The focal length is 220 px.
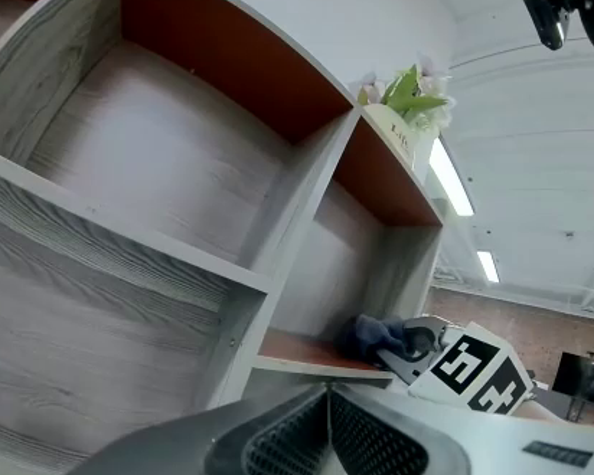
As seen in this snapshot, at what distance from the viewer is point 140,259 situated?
226 mm

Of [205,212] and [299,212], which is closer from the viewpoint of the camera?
[299,212]

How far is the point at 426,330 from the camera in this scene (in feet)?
0.764

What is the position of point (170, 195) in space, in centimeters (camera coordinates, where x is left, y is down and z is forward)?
(15.2, -5.5, 25.4)

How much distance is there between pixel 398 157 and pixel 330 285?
0.768 ft

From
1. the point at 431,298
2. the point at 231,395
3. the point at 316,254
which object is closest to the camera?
the point at 231,395

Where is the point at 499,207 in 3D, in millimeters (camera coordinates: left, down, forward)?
(-2318, -453, 1934)

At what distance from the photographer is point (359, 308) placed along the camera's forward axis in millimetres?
400

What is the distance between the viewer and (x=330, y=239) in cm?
37.7

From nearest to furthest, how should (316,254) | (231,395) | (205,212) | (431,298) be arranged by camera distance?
1. (231,395)
2. (205,212)
3. (316,254)
4. (431,298)

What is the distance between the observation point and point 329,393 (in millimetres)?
87

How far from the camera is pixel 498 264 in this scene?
110.09 inches

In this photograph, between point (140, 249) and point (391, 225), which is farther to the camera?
point (391, 225)

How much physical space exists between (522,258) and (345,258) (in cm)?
377.5

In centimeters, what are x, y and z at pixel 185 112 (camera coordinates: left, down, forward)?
(14.4, -16.3, 26.0)

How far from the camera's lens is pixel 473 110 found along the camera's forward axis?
131.9cm

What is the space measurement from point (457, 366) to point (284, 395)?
6.06 inches

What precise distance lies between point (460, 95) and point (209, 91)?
191.8 centimetres

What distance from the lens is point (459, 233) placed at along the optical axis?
2760 millimetres

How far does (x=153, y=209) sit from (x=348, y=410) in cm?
27.9

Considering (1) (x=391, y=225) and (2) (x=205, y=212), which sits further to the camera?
(1) (x=391, y=225)

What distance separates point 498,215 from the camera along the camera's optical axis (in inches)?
80.28

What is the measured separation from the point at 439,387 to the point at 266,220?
248 millimetres
